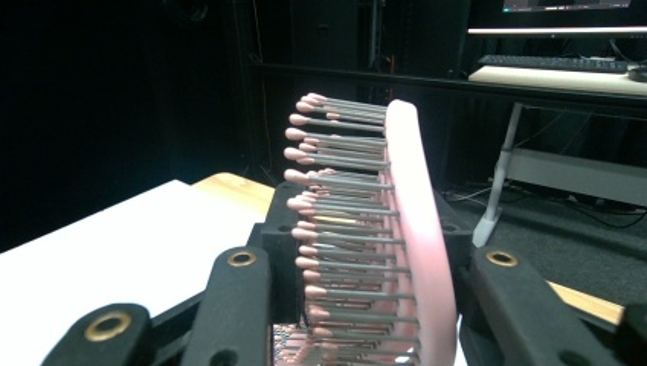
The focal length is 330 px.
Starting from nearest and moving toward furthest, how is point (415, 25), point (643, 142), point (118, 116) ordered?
point (118, 116) → point (643, 142) → point (415, 25)

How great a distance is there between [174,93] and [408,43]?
1.229 m

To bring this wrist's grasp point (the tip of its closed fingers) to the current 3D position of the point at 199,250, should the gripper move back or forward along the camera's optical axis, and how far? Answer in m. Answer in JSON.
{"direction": "forward", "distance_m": 0.296}

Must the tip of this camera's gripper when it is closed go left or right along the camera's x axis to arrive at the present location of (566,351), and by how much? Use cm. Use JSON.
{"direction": "right", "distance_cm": 2.8}

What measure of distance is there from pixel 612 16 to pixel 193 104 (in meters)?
1.507

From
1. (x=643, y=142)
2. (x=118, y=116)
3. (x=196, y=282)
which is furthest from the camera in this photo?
(x=643, y=142)

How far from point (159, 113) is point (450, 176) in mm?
1431

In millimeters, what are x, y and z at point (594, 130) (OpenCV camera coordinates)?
(1112, -215, 1348)

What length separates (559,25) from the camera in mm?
1172

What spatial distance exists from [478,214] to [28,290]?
1.699 m

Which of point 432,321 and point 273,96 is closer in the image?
point 432,321

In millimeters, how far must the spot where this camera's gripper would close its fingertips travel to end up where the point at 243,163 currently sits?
1481

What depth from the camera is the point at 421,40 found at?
163.0cm

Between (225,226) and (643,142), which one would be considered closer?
(225,226)

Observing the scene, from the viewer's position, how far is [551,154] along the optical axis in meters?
1.365

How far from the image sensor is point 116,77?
1079mm

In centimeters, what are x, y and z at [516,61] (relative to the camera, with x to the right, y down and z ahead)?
(69.1, -43.2, 117.4)

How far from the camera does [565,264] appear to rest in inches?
53.32

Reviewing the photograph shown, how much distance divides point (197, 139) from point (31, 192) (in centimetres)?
56.4

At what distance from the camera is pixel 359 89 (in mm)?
1511

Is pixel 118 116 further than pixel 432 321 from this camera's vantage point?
Yes

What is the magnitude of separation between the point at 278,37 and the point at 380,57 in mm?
730

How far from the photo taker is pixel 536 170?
140.0 centimetres

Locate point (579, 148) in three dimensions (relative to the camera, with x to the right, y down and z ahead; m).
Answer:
(1.089, -0.145, 1.399)

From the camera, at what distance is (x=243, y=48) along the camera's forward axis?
1292 mm

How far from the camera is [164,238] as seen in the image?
16.93 inches

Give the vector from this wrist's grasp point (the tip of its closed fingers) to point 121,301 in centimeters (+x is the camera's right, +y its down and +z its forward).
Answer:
(-21.6, 11.5, 22.6)
